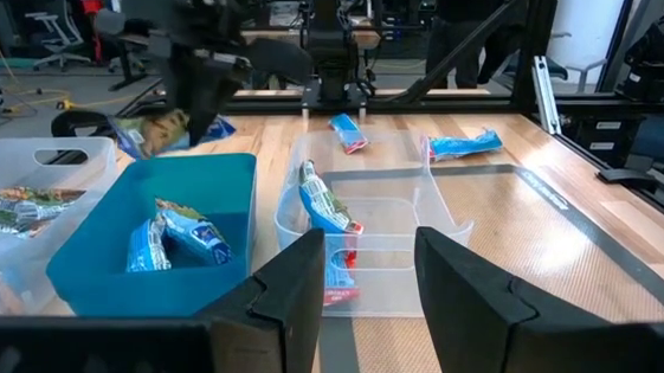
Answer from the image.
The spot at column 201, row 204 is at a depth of 42.1 cm.
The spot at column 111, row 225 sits 32.4 cm from the camera.
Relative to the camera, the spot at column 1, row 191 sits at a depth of 33.6 cm.
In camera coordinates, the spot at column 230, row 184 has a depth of 41.5 cm.
